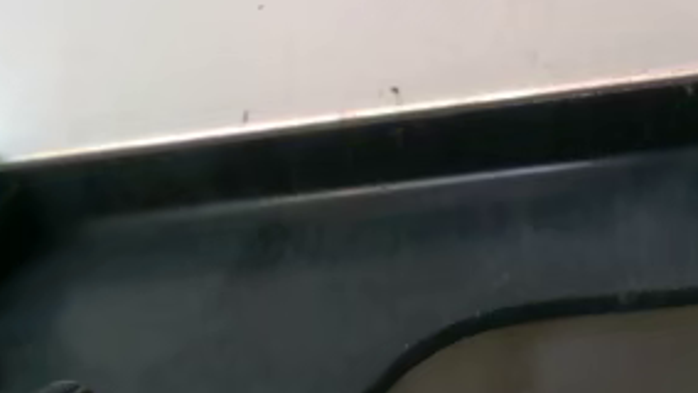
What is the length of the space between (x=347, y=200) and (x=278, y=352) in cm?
13.8

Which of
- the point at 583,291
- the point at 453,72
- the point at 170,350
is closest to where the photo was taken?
the point at 583,291

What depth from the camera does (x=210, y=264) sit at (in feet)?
1.593

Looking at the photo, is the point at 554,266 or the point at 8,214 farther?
the point at 8,214

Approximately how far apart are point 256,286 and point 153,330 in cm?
5.6

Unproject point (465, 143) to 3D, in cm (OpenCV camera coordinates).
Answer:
(7.2, -3.2, 48.5)

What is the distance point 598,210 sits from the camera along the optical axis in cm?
42.4

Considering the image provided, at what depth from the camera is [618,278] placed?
36.7 cm

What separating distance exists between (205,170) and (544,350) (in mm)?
261

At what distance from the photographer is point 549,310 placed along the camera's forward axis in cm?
36.3

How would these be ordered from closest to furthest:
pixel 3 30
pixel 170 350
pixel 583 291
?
pixel 583 291, pixel 170 350, pixel 3 30

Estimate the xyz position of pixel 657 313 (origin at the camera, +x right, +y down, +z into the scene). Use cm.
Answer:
(14.1, 5.4, 35.2)

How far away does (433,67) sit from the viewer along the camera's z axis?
481mm

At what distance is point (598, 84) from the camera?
0.459 metres

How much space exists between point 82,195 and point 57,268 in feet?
0.189

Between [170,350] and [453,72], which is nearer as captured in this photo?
[170,350]

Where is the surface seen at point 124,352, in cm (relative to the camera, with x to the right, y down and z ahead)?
(-10.9, 7.8, 43.2)

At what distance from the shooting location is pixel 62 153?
22.42 inches

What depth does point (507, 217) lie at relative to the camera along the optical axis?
441 mm

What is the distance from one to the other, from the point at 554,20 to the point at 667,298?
0.182m

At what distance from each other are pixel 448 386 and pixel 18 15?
1.165ft

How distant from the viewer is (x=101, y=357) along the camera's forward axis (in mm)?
433

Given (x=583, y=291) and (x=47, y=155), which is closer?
(x=583, y=291)
